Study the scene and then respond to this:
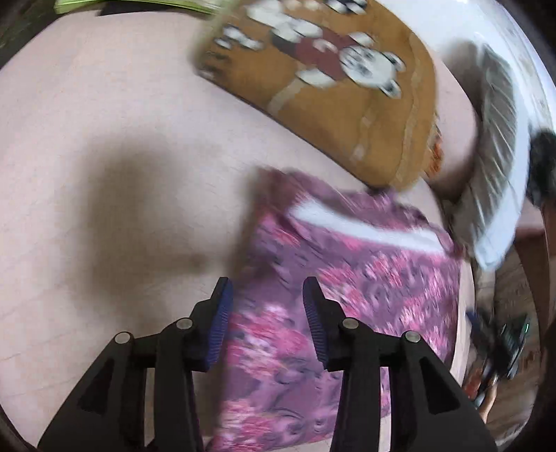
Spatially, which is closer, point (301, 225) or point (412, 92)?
point (301, 225)

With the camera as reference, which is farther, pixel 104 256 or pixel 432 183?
pixel 432 183

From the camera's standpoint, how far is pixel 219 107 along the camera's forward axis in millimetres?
197

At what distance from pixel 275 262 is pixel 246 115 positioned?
0.520 feet

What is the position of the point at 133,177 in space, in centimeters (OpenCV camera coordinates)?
(-11.7, -3.9, 14.3)

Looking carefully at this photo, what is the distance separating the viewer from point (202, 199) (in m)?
0.168

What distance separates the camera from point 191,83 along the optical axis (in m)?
0.188

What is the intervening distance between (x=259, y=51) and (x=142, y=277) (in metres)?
0.264

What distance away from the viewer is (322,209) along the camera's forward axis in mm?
182

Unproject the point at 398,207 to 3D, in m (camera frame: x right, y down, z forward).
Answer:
(0.157, -0.024, 0.251)

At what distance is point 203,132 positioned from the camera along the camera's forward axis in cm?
18.2

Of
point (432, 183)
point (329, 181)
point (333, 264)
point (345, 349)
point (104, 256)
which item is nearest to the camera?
point (345, 349)

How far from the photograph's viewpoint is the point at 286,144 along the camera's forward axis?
22.3 cm

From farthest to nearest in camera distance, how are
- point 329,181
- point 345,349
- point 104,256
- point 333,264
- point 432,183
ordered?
point 432,183, point 329,181, point 333,264, point 104,256, point 345,349

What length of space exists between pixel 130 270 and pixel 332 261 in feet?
0.543

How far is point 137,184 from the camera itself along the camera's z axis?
144 millimetres

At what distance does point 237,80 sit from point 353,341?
258 millimetres

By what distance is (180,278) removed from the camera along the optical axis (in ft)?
0.474

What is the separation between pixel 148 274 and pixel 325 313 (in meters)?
0.124

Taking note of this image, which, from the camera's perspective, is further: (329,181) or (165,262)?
(329,181)

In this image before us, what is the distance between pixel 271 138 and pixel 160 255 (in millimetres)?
159

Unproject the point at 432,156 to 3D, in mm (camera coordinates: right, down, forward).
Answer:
(316, -141, 339)

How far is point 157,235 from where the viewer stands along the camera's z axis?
144 millimetres
